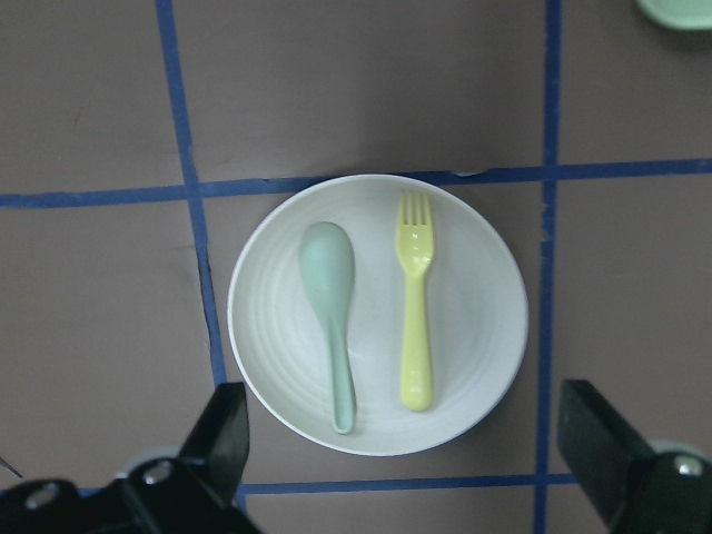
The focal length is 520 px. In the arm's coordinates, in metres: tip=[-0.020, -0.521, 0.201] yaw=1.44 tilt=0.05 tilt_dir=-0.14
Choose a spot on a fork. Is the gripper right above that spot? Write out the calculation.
Fork: pixel (414, 228)
Where the gripper would land: (388, 243)
Offset right in the picture ≈ 0.018 m
Offset up in the picture ≈ 0.012 m
Picture right, in the arm's axes = (cos(yaw), sin(yaw)) = (cos(1.44), sin(1.44)) = (0.130, 0.991)
Picture up, in the arm's axes = (-sin(yaw), cos(yaw)) = (-0.991, 0.130)
Move = offset right · picture right + offset up · picture up = 0.018 · (0.130, 0.991) + 0.012 · (-0.991, 0.130) = (-0.010, 0.019) m
Goal = tip + move = (-0.020, -0.521) + (-0.010, 0.019) = (-0.030, -0.502) m
Length of the move = √((-0.010)² + 0.019²) = 0.021 m
Lined up (within 0.02 m)? 0.021 ≥ 0.02, so no
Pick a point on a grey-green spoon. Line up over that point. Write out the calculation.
Grey-green spoon: pixel (325, 253)
Where the gripper would land: (388, 243)
Offset right in the picture ≈ -0.043 m
Offset up in the picture ≈ -0.003 m
Picture right, in the arm's axes = (cos(yaw), sin(yaw)) = (cos(1.44), sin(1.44)) = (0.130, 0.991)
Picture up, in the arm's axes = (-sin(yaw), cos(yaw)) = (-0.991, 0.130)
Move = offset right · picture right + offset up · picture up = -0.043 · (0.130, 0.991) + (-0.003) · (-0.991, 0.130) = (-0.003, -0.043) m
Goal = tip + move = (-0.020, -0.521) + (-0.003, -0.043) = (-0.023, -0.564) m
Length of the move = √((-0.003)² + (-0.043)²) = 0.043 m
Lined up before moving (within 0.02 m)? 0.043 ≥ 0.02, so no
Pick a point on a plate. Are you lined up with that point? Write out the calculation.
Plate: pixel (475, 286)
Where the gripper would land: (388, 243)
Offset right in the picture ≈ 0.061 m
Offset up in the picture ≈ -0.032 m
Picture right, in the arm's axes = (cos(yaw), sin(yaw)) = (cos(1.44), sin(1.44)) = (0.130, 0.991)
Picture up, in the arm's axes = (-sin(yaw), cos(yaw)) = (-0.991, 0.130)
Move = offset right · picture right + offset up · picture up = 0.061 · (0.130, 0.991) + (-0.032) · (-0.991, 0.130) = (0.040, 0.056) m
Goal = tip + move = (-0.020, -0.521) + (0.040, 0.056) = (0.020, -0.465) m
Length of the move = √(0.040² + 0.056²) = 0.069 m
Lined up (within 0.02 m)? 0.069 ≥ 0.02, so no
